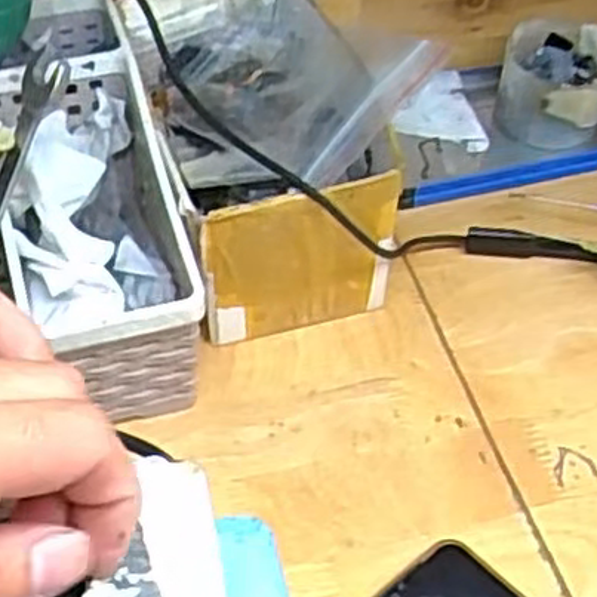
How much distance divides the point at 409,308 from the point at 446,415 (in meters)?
0.068

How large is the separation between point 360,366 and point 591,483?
4.66 inches

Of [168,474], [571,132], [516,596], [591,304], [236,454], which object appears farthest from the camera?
[571,132]

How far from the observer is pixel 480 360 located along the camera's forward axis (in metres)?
0.487

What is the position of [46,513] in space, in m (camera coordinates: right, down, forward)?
(-0.065, 0.055, 0.251)

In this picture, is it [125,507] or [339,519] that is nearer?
[125,507]

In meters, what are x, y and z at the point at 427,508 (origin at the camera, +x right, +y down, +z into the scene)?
(0.056, 0.091, 0.431)

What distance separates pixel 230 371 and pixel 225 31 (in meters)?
0.192

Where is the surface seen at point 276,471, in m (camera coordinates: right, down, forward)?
(-0.010, 0.078, 0.446)

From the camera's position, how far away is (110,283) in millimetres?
449

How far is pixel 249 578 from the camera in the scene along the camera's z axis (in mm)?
323

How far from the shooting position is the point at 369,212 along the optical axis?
0.450 meters

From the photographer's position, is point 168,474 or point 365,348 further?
point 365,348

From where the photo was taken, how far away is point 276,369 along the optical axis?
485 mm

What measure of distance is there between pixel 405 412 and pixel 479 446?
0.037m

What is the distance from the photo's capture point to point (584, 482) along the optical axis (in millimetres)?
441

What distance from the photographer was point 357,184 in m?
0.436

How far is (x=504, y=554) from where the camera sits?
417mm

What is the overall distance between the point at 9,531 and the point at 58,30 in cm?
34.7

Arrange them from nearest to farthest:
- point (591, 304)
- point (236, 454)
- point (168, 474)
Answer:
point (168, 474)
point (236, 454)
point (591, 304)

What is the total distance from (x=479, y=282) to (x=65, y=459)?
32.7cm

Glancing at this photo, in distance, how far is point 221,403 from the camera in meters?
0.470

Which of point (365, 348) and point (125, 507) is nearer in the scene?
point (125, 507)
